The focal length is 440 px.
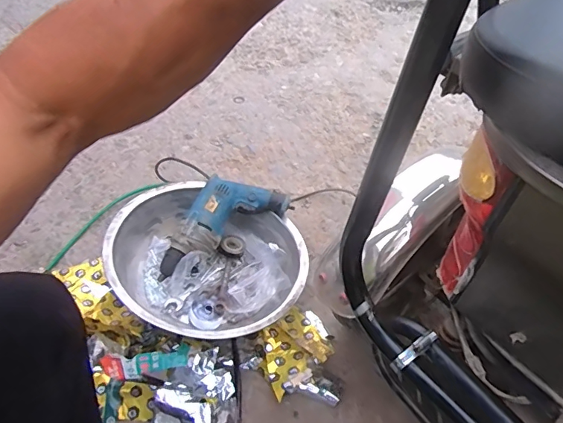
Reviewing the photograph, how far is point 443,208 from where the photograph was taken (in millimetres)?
633

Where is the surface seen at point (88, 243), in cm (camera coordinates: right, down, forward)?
(-43.7, 7.3, 100.5)

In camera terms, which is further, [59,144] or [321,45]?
[321,45]

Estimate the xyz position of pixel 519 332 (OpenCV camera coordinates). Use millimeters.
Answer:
(264, 134, 494)

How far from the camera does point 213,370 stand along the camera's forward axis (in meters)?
0.796

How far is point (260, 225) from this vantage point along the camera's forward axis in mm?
1004

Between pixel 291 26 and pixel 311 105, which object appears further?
pixel 291 26

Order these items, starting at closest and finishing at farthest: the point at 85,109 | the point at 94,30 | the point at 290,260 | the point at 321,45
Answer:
the point at 94,30, the point at 85,109, the point at 290,260, the point at 321,45

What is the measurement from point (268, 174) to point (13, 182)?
0.940 meters

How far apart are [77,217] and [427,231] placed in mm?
810

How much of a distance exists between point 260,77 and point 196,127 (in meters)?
0.348

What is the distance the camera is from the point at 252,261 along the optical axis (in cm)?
96.8

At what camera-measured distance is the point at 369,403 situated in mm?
784

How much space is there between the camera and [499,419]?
0.461 metres

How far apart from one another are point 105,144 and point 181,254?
0.527m

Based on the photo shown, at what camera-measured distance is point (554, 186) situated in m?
0.363

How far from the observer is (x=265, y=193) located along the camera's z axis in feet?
3.121

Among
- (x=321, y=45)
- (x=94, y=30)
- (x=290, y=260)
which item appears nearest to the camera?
(x=94, y=30)

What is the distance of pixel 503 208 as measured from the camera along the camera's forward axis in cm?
41.7

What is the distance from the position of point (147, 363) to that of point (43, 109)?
1.931 ft

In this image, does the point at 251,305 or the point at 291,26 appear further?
the point at 291,26

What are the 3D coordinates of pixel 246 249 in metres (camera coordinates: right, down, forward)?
(-0.077, 0.082, 0.964)

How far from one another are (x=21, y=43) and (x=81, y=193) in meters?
0.887
